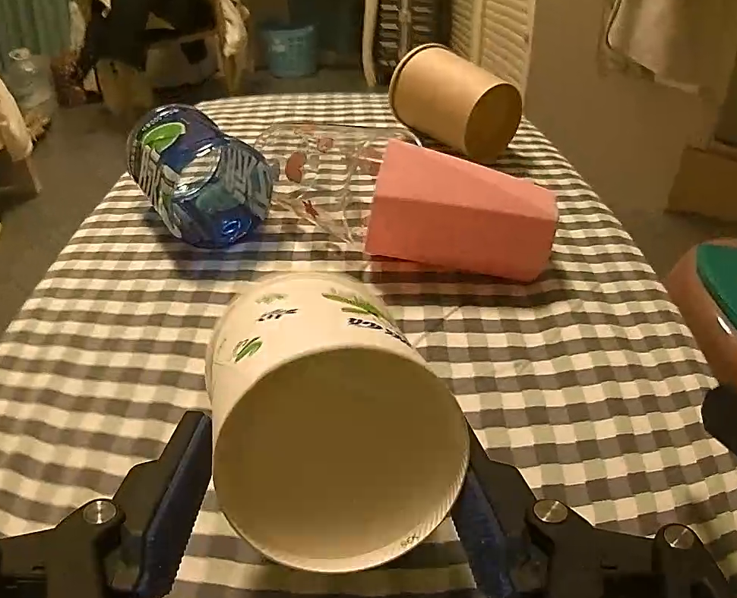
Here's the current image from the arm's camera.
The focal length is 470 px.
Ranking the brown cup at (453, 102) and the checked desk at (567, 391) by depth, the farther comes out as the brown cup.
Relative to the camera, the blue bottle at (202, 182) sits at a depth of 23.5cm.
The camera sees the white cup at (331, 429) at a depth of 8.7cm.
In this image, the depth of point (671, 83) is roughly 108.5cm.
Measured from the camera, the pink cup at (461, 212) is 22.6cm away.
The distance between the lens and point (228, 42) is 162.8cm.
